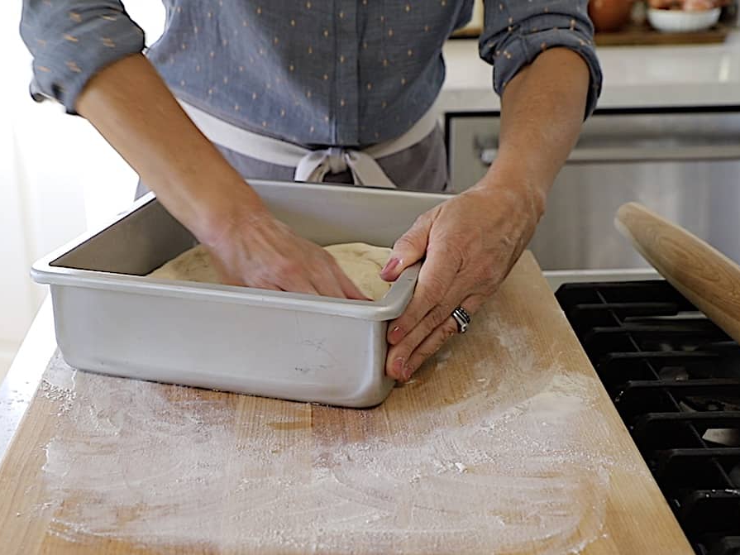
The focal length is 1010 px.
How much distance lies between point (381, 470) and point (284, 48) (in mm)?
464

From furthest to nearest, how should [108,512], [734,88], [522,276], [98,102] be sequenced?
[734,88]
[522,276]
[98,102]
[108,512]

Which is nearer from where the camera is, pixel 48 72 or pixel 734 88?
pixel 48 72

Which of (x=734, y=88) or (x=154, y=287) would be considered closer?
(x=154, y=287)

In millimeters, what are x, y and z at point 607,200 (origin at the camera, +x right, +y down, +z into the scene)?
(381, -124, 1640)

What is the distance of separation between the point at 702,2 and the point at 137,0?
3.42 feet

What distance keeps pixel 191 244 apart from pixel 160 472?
14.1 inches

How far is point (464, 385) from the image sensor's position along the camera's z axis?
0.76m

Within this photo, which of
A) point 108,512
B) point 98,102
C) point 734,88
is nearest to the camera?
point 108,512

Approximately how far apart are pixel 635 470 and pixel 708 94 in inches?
42.5

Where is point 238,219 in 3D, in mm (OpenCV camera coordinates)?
(-105, -46, 801)

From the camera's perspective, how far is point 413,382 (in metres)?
0.77

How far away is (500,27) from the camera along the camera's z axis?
1020mm

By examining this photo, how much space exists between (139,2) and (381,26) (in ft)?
2.90

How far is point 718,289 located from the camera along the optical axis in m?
0.80

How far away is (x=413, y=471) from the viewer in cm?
64

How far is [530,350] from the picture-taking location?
0.81 m

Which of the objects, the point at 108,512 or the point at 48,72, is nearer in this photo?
the point at 108,512

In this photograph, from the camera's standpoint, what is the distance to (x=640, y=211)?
0.97 meters

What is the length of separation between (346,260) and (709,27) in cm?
130

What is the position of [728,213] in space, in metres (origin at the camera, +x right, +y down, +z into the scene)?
(0.58, -0.10, 1.65)

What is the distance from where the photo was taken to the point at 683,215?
1.66 metres

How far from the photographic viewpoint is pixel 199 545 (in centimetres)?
57
